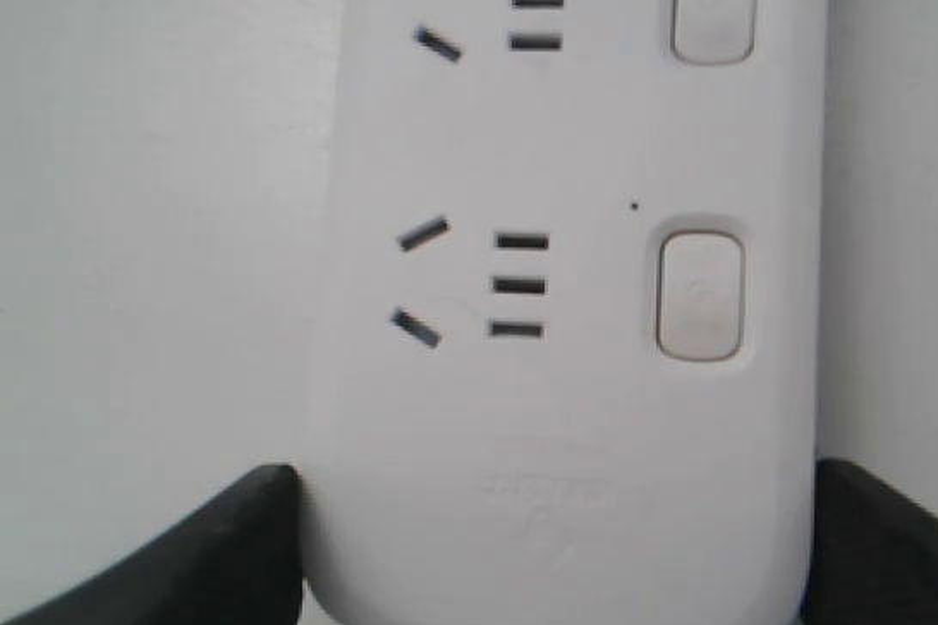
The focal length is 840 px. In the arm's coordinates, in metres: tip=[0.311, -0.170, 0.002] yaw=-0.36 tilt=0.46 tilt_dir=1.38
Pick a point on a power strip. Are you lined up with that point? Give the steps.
Power strip: at (559, 461)
Spot straight below the gripper: (557, 558)
Error right in the image ≈ 0.001 m
Error up in the image ≈ 0.013 m
Image right, in the arm's axes = (cos(yaw), sin(yaw)) = (cos(-0.36), sin(-0.36)) = (0.936, -0.352)
Image up, in the arm's axes = (-sin(yaw), cos(yaw)) = (0.352, 0.936)
Move = error right × image right + error up × image up = 0.001 × (0.936, -0.352) + 0.013 × (0.352, 0.936) = (0.006, 0.012) m
New position = tip + move = (0.311, -0.170) + (0.006, 0.012) = (0.317, -0.158) m
Length of the move = √(0.006² + 0.012²) = 0.013 m
Lined up (within 0.02 m)? 0.013 < 0.02, so yes
